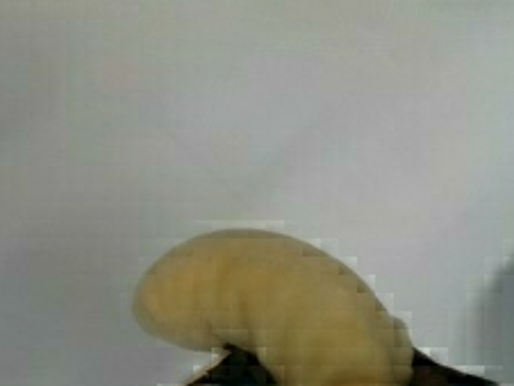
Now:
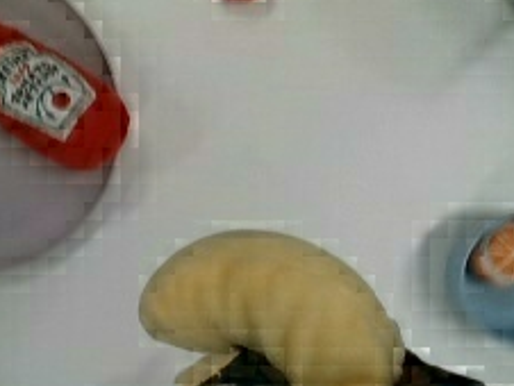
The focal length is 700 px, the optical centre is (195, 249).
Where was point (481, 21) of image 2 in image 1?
out of view
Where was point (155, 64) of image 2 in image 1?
out of view
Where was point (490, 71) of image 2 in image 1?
out of view
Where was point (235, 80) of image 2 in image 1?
out of view
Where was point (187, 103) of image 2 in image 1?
out of view
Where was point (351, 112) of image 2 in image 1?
out of view
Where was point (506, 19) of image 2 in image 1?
out of view
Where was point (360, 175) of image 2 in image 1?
out of view
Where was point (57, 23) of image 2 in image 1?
out of view
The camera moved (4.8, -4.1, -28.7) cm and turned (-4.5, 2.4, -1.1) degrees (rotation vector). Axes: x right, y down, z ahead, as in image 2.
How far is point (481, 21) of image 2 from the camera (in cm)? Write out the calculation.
In image 1: out of view, so can't triangulate
Estimated depth ≈ 54.3 cm
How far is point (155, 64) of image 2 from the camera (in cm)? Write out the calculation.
In image 1: out of view, so can't triangulate
Estimated depth ≈ 54.2 cm
